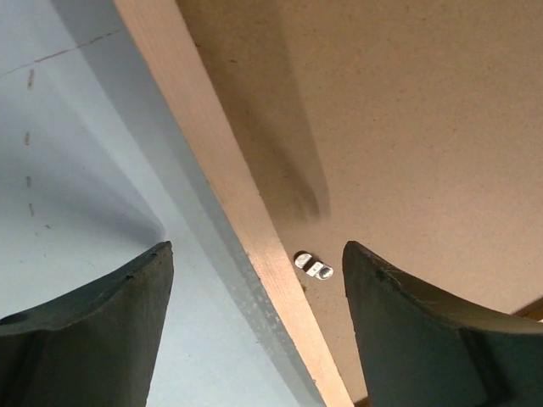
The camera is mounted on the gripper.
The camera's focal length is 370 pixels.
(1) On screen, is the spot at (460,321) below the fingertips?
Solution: yes
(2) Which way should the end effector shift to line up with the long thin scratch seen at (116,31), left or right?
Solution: left
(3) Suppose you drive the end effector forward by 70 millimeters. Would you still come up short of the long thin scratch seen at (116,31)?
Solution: no
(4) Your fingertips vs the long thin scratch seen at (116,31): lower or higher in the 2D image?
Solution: lower
